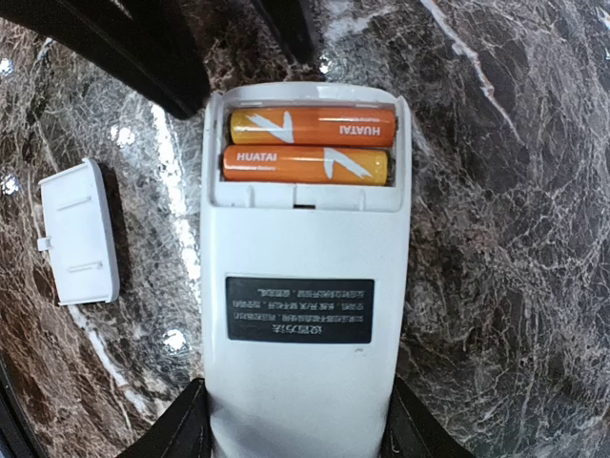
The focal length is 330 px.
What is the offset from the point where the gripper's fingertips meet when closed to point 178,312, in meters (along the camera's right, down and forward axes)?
(-0.039, -0.025, 0.007)

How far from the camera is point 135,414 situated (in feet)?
0.342

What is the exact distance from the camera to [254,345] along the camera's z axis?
0.080 metres

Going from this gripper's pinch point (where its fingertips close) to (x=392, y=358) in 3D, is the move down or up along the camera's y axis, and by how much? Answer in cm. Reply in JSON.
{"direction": "up", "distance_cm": 1.8}

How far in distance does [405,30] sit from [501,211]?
6.8cm

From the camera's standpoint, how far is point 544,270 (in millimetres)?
92

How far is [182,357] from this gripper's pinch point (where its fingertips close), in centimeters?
4.1

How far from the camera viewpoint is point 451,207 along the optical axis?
0.305 feet

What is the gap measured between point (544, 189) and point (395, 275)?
0.068 meters

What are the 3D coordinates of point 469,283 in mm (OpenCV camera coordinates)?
(55, 17, 94)

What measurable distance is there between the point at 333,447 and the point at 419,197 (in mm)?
79

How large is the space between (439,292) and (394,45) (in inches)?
3.17

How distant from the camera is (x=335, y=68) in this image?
93 millimetres

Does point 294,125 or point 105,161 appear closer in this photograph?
point 294,125

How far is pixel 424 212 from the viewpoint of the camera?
9.4cm

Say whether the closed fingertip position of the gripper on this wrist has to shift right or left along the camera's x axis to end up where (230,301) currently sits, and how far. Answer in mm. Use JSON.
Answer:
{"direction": "left", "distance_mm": 17}

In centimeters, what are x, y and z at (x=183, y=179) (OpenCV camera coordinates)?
(-3.5, -1.6, 9.8)

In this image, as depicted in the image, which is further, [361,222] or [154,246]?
[154,246]

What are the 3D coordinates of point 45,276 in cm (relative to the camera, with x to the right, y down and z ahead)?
(-10.1, 1.9, 10.4)

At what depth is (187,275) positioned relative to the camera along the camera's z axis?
9.9cm

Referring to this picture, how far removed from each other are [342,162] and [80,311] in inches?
4.25

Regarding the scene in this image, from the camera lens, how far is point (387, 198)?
0.258 feet

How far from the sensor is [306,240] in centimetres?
7.8

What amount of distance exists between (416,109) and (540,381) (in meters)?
0.113
